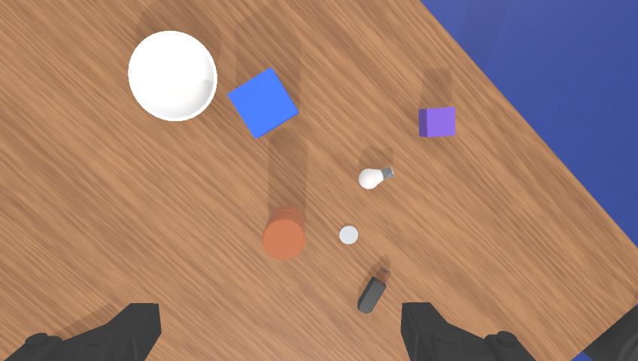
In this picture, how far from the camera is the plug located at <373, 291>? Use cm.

42 centimetres

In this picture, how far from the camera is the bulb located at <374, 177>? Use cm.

39 centimetres

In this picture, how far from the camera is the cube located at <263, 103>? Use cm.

35 centimetres

